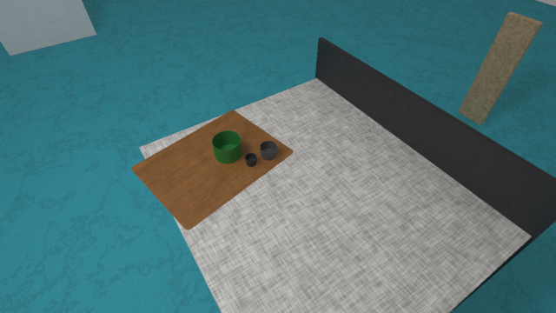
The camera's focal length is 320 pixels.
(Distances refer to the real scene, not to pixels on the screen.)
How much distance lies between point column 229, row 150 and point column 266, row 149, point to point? 15.2 cm
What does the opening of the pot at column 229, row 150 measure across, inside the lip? 10.3 cm
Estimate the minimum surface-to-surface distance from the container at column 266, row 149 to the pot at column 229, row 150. 6.9 cm
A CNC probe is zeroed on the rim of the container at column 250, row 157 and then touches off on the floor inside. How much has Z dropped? 2.4 cm
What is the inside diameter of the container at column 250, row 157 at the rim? 4.0 cm
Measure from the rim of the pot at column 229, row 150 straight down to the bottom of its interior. 7.0 cm
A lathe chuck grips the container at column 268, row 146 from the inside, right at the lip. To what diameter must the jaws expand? 6.2 cm
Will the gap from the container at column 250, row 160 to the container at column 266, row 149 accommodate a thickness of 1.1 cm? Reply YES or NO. YES
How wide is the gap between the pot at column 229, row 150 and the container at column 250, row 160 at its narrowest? 2.8 cm
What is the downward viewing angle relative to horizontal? 46°
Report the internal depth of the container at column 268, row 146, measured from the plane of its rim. 3.8 cm
